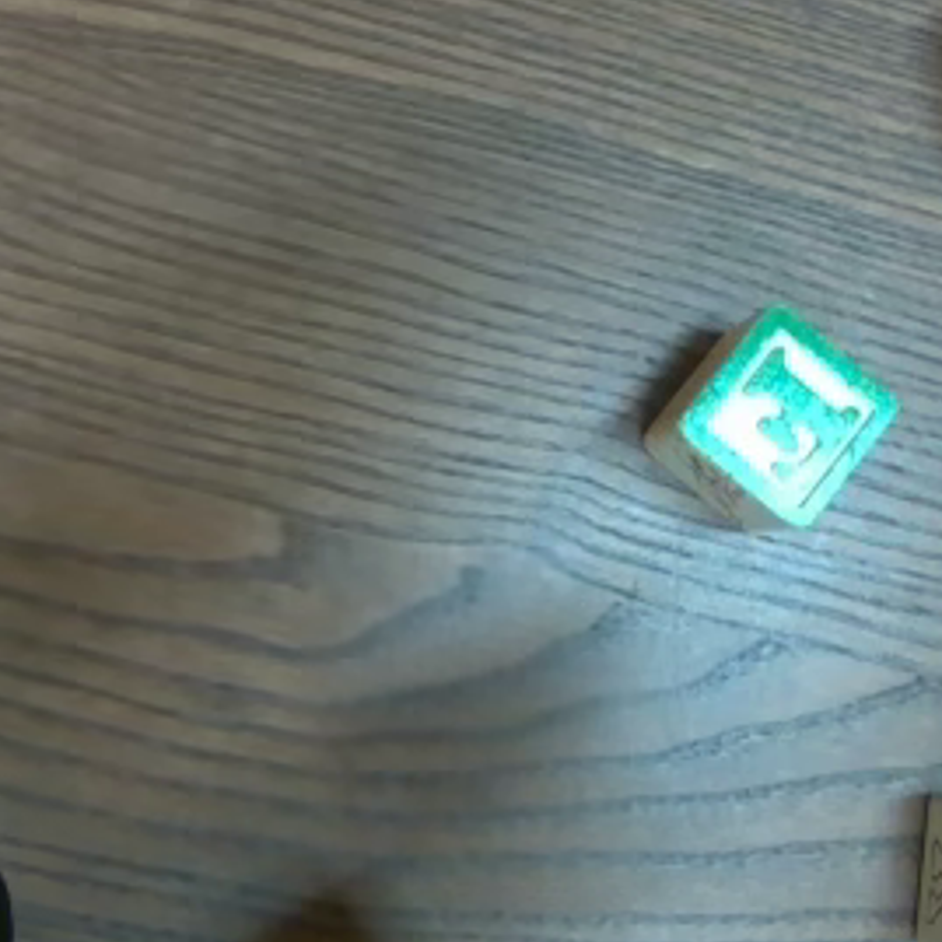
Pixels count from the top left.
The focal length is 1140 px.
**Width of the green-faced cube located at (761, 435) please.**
1.3 in

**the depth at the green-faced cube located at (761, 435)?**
7.9 in

